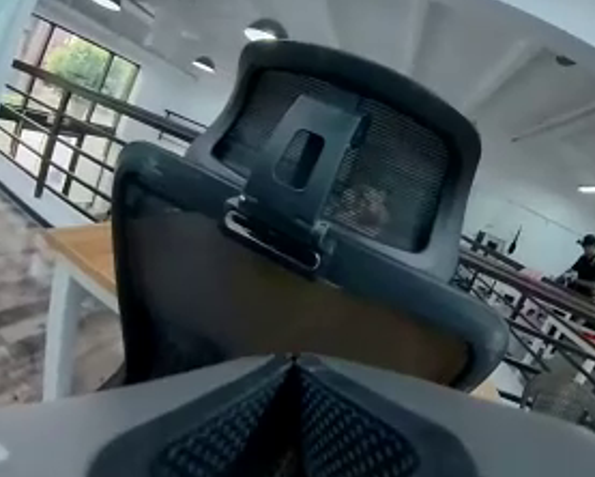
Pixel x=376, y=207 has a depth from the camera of 0.34 meters.
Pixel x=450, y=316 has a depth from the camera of 0.30 meters.
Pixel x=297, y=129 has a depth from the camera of 0.27 meters.
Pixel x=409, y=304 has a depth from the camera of 0.30 meters.
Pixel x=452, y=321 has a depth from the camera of 0.30 meters.
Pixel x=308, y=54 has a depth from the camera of 0.30 meters.
